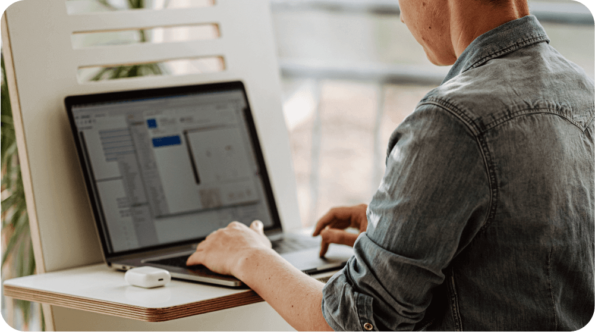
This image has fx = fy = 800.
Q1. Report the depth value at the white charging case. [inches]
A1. 35.1

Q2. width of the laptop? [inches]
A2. 11.6

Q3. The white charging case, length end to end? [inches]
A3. 2.1

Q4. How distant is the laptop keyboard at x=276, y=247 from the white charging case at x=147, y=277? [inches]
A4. 8.8

